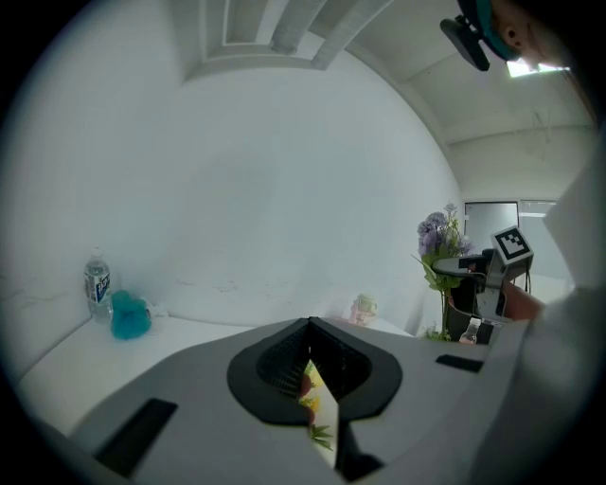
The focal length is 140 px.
Looking through the camera, the point at x=273, y=218 is about 45.2 centimetres away.
Comparing the point at x=416, y=324 and the point at x=222, y=203, the more distant object is the point at x=416, y=324.
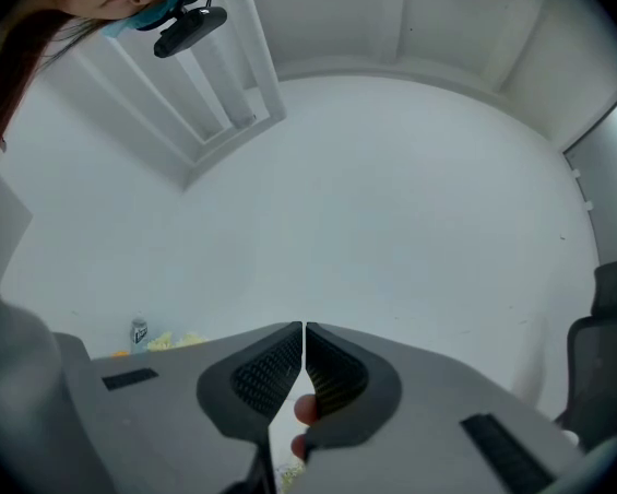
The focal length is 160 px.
Looking through the camera, the point at x=359, y=272 is about 52.0 centimetres away.
Comparing the point at x=275, y=396 and the point at x=384, y=197, the more distant object is the point at x=384, y=197.
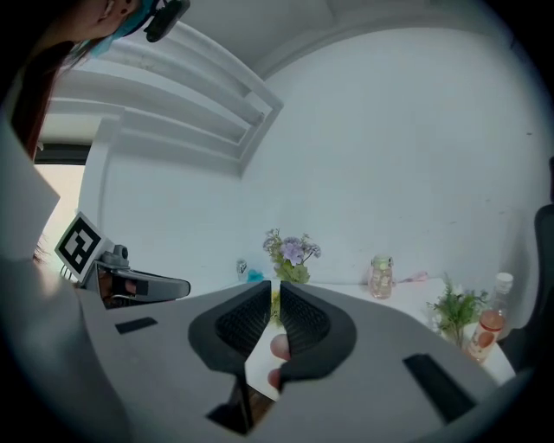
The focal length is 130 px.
Looking through the camera, the point at x=232, y=124 is about 93.3 centimetres away.
Comparing the point at x=279, y=198 and the point at x=341, y=172, the more distant object is the point at x=279, y=198.
